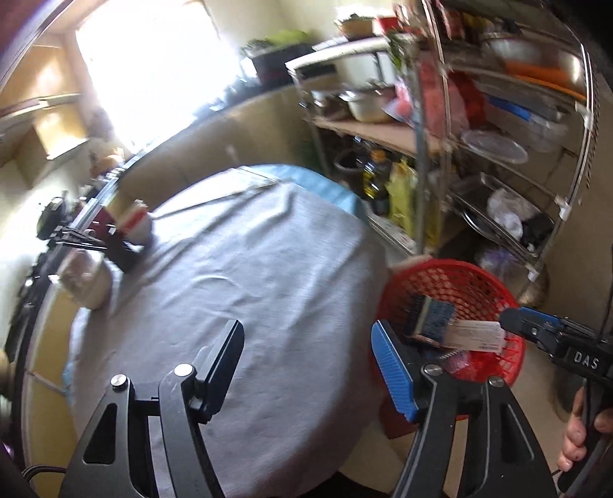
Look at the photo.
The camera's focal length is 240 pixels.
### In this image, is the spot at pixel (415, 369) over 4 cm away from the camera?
Yes.

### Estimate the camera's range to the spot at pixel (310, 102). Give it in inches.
Around 33.5 in.

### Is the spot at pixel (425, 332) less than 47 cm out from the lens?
Yes.

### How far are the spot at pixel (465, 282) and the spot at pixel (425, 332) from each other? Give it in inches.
Around 4.5 in.

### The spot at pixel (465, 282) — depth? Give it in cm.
Around 32.5 cm.

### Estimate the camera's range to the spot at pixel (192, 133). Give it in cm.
Around 124.8 cm.

